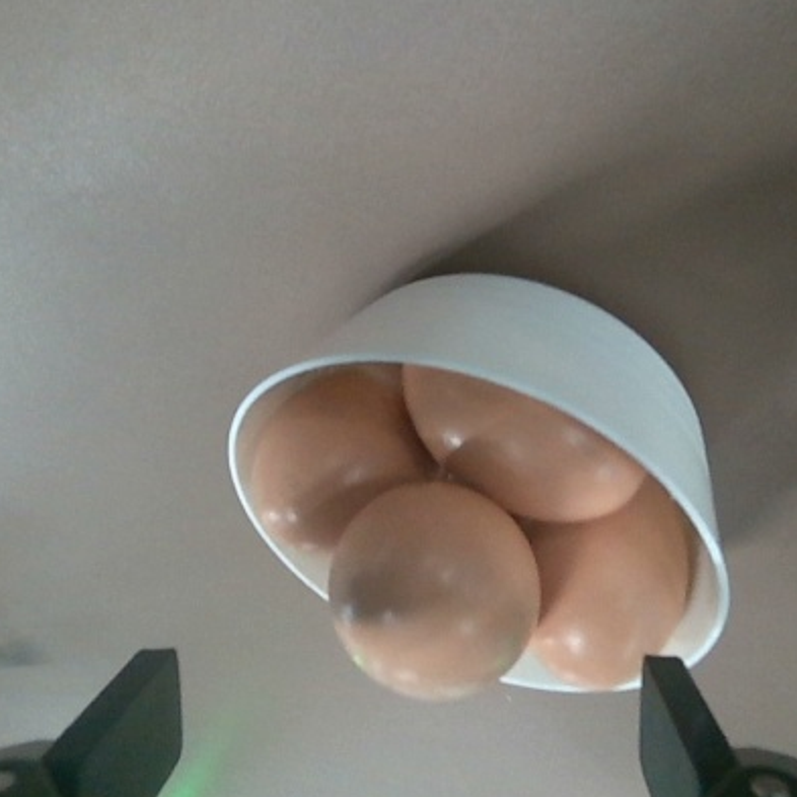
lateral correction for the bowl at pixel <576, 333> ... Right.
Image vertical correction to aim the jaws at the bowl at pixel <576, 333> ... Up.
